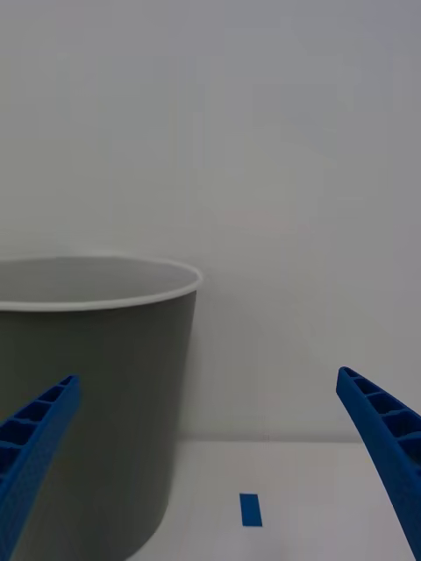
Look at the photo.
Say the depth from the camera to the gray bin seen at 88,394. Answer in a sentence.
Looking through the camera, the gray bin seen at 88,394 is about 22.1 centimetres away.
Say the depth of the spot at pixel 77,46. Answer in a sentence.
Looking through the camera, the spot at pixel 77,46 is about 33.6 centimetres away.
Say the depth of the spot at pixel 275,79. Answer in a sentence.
Looking through the camera, the spot at pixel 275,79 is about 34.6 centimetres away.
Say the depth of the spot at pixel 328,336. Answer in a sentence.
Looking through the camera, the spot at pixel 328,336 is about 41.9 centimetres away.
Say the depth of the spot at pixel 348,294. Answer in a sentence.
Looking through the camera, the spot at pixel 348,294 is about 40.7 centimetres away.
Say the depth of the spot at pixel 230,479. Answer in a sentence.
Looking through the camera, the spot at pixel 230,479 is about 37.4 centimetres away.
